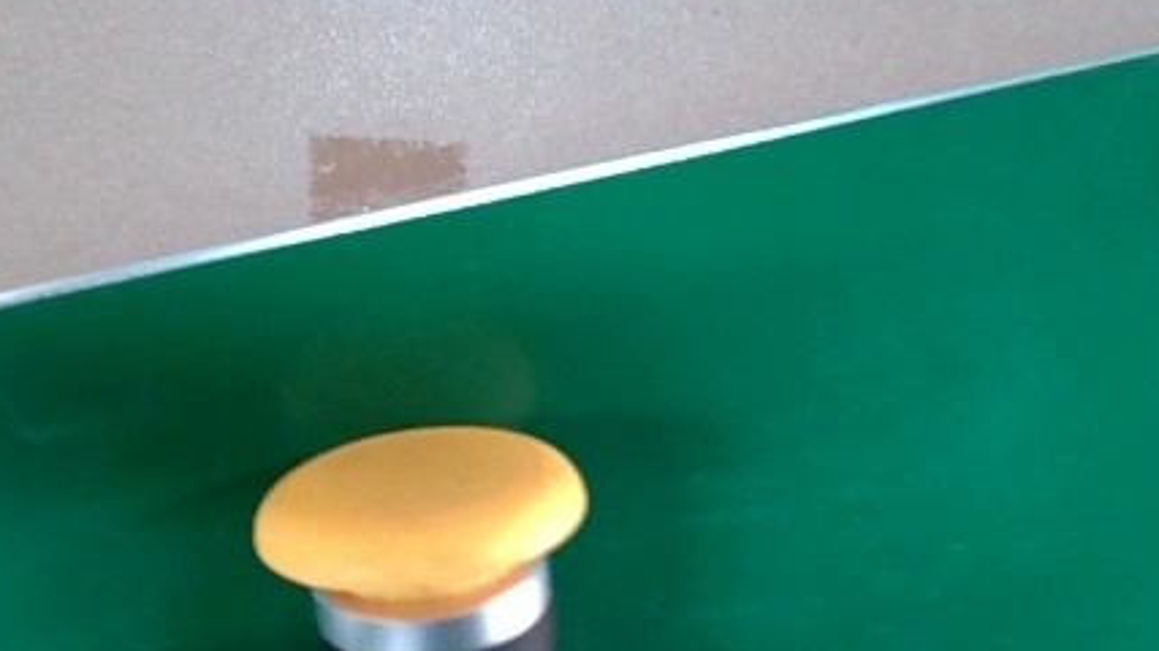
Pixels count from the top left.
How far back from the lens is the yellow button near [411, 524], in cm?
Somewhere near 12.3 centimeters.
